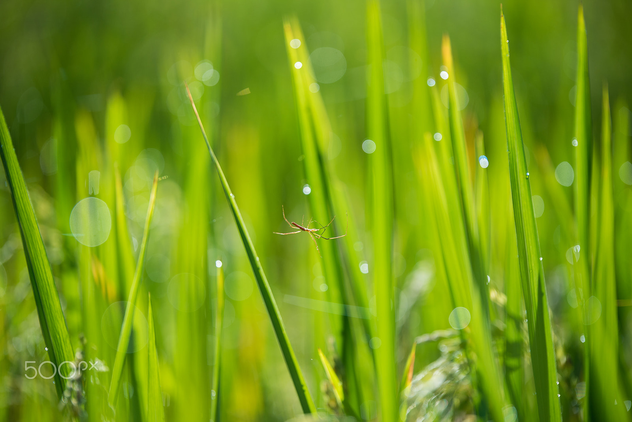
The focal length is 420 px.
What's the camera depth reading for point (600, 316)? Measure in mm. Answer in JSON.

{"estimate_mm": 180}

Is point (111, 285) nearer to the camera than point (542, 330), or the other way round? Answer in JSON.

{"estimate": "point (542, 330)"}

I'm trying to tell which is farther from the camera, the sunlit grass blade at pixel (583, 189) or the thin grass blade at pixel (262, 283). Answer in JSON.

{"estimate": "sunlit grass blade"}

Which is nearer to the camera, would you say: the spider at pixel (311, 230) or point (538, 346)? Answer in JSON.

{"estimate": "point (538, 346)"}

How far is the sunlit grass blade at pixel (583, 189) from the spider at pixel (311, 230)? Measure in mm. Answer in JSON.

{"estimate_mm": 119}

